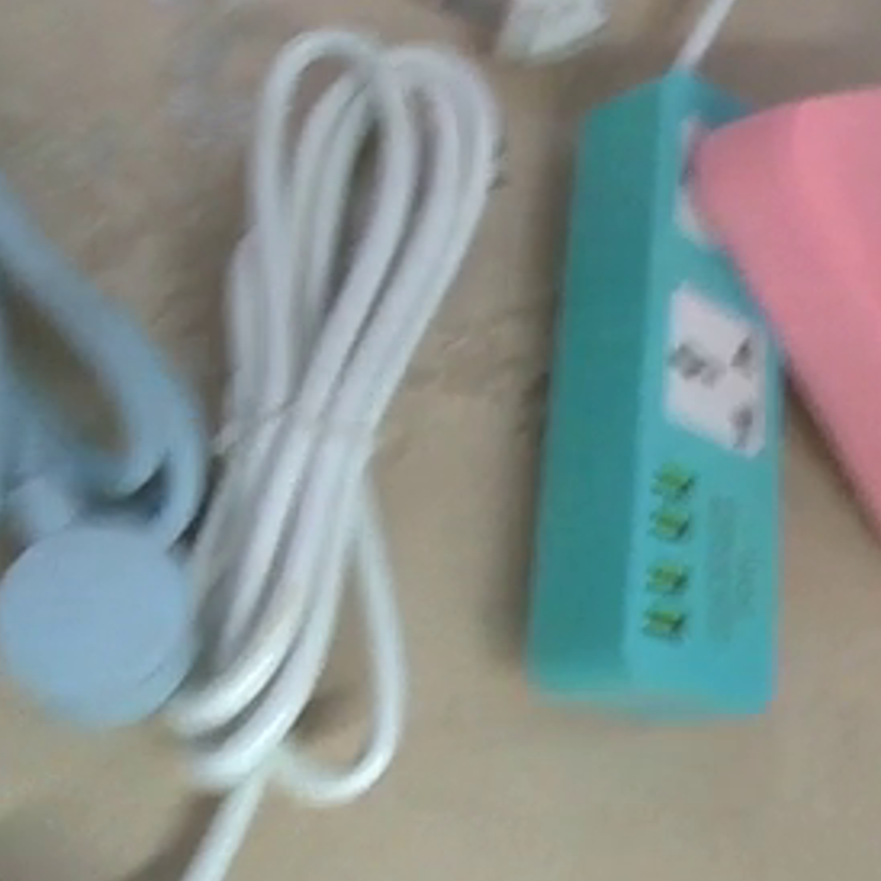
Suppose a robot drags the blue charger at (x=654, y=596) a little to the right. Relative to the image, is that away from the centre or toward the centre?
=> Away from the centre
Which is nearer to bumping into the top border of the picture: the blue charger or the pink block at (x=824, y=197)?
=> The pink block
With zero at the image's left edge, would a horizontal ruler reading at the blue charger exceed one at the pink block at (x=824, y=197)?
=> No
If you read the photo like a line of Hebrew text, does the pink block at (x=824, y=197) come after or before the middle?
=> Before
